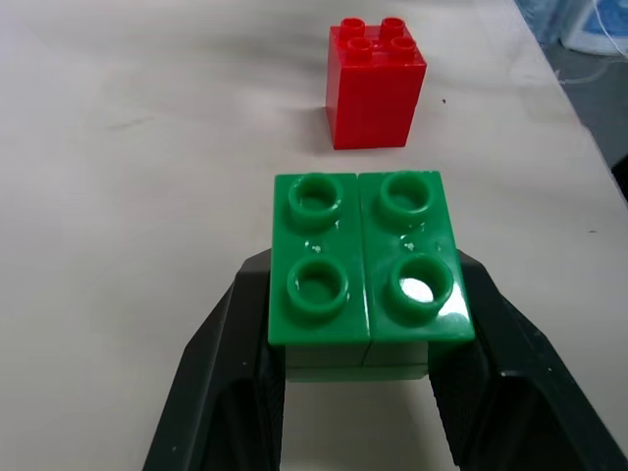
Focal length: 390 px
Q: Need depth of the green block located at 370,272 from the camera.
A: 2.7 inches
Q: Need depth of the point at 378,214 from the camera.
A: 2.9 inches
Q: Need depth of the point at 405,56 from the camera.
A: 5.2 inches
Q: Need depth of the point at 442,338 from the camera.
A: 2.5 inches
